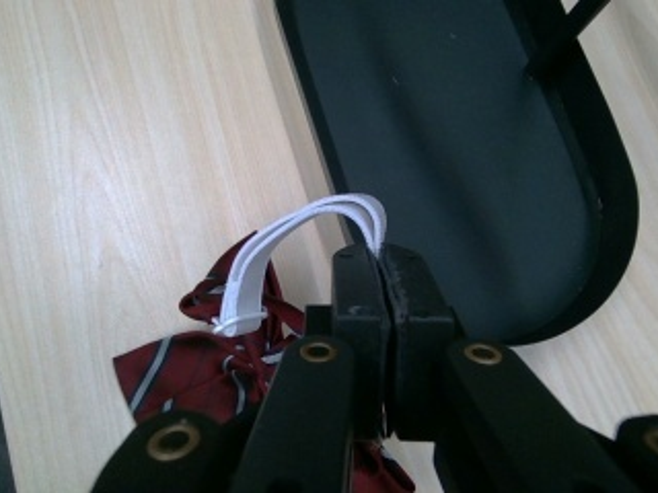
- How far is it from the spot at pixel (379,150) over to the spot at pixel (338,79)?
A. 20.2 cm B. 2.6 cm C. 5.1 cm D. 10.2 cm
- C.
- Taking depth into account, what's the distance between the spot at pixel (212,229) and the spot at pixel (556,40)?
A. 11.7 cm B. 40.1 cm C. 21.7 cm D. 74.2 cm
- C.
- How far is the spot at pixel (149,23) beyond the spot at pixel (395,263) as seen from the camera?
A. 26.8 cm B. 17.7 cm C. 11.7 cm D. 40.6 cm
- B.
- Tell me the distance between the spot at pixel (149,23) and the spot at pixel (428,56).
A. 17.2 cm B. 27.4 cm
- A.
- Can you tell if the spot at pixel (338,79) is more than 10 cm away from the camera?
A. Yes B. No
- A.
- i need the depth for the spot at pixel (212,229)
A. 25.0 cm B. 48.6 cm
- A.
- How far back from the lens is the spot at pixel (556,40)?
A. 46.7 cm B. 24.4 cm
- B.
